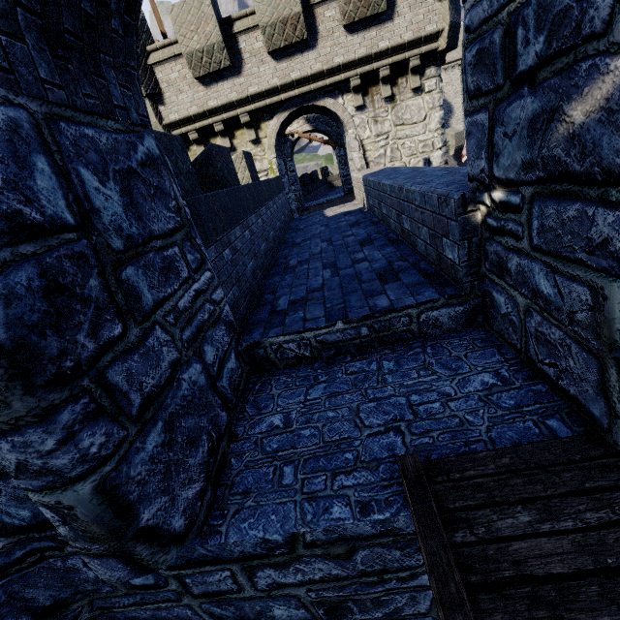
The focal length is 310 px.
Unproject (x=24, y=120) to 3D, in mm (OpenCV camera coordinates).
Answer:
(-1451, -964, 1577)

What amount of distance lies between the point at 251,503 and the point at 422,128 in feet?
42.5

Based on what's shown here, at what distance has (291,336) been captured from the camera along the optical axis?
11.9 feet

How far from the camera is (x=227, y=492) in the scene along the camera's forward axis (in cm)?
248

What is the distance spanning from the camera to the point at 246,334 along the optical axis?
154 inches

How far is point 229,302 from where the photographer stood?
379cm

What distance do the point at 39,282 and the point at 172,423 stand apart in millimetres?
1199

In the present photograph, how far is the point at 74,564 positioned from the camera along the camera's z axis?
2.29 m

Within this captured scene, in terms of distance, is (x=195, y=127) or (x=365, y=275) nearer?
(x=365, y=275)

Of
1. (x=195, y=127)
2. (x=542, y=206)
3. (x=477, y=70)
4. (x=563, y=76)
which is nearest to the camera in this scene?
(x=563, y=76)

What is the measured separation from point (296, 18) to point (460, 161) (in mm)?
49384

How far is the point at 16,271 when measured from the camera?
1362mm

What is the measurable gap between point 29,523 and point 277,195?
9.39 meters

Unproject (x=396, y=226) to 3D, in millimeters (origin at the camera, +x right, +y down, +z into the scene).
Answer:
(1666, -1610, 5957)

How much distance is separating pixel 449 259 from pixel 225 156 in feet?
20.0

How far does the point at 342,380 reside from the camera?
3.33 m

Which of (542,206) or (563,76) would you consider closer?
(563,76)

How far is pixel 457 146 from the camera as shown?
95.9ft

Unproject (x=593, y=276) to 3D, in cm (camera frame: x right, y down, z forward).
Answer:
(165, -19, 180)

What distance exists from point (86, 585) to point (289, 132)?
20.5 metres

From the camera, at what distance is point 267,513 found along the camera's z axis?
7.34 ft

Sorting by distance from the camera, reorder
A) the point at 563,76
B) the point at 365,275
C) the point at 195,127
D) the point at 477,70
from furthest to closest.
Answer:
the point at 195,127 → the point at 365,275 → the point at 477,70 → the point at 563,76

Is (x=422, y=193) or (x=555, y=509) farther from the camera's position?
(x=422, y=193)
